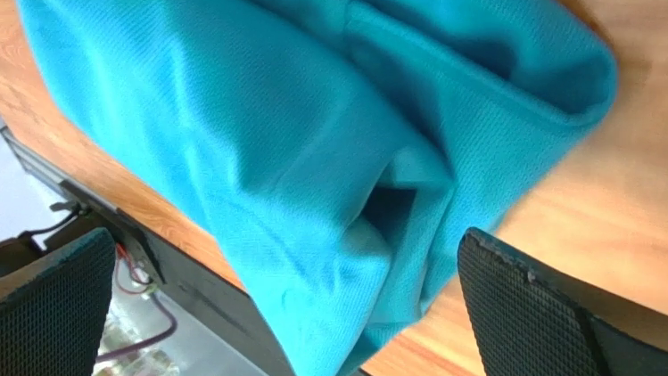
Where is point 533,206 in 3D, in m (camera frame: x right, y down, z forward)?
(0.060, 0.005, 0.180)

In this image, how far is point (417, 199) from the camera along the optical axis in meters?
0.17

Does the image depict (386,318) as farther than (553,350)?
Yes

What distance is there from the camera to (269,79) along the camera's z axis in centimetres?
16.2

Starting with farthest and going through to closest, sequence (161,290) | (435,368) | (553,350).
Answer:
(161,290)
(435,368)
(553,350)

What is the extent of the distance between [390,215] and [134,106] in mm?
100

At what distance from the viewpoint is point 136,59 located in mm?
179

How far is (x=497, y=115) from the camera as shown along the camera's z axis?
0.472 feet

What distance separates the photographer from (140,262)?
23.53 inches

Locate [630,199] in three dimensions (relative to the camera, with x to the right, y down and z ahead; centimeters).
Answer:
(7.7, 0.3, 15.5)

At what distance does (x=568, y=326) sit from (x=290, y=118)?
0.09 metres

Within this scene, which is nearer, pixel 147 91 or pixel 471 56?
pixel 471 56

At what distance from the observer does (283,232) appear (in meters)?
0.17

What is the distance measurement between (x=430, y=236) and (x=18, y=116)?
650 millimetres

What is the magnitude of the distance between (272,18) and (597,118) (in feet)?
0.31

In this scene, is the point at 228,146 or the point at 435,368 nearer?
the point at 228,146

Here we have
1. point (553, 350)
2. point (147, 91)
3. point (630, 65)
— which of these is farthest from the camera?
point (147, 91)

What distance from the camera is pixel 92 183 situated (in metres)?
0.60

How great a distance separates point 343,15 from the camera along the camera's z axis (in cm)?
16.2

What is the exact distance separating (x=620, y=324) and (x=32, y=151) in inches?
31.19

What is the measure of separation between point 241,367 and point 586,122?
521 mm

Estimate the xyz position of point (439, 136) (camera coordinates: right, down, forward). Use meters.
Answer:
(0.028, -0.014, 0.159)

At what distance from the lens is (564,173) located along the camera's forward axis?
16.4 centimetres
